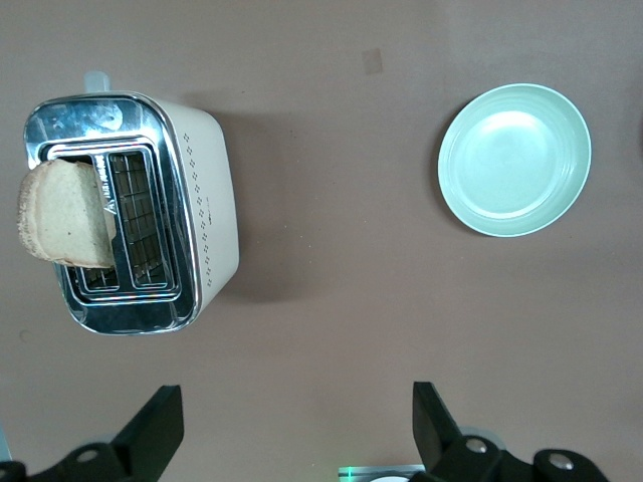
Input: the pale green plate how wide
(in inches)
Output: Maybe 8.0 inches.
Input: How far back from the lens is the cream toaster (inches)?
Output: Estimated at 17.2 inches.
